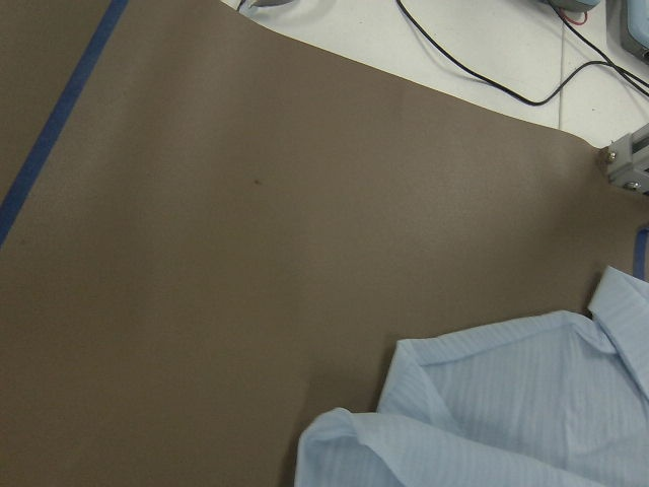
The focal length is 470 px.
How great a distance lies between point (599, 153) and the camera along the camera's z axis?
361mm

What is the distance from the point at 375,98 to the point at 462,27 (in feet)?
0.88

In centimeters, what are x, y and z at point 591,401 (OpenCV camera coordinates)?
(16.7, 9.7, 29.5)

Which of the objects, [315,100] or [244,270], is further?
[315,100]

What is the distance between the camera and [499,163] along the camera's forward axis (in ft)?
1.11

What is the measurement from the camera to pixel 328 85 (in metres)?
0.33

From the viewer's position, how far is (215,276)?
267mm

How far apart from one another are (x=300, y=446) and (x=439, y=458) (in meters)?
0.08

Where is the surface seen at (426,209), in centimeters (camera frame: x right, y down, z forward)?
(6.7, -2.4, 31.4)

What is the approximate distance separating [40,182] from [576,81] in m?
0.55

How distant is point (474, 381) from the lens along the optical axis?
28.1cm

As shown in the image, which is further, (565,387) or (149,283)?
(565,387)

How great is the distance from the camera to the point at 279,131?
307mm

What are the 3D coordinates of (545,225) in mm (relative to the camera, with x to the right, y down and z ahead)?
(154, -14, 331)

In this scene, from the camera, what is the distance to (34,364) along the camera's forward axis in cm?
23.1

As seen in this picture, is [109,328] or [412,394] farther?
[412,394]

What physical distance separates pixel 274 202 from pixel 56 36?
0.559 ft

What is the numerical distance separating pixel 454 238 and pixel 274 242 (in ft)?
0.39

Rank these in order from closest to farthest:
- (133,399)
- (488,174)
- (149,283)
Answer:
(133,399), (149,283), (488,174)

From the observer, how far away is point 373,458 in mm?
254

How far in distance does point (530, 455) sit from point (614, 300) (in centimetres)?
12.3

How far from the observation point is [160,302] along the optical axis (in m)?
0.26

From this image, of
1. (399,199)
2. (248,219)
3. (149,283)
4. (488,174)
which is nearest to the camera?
(149,283)
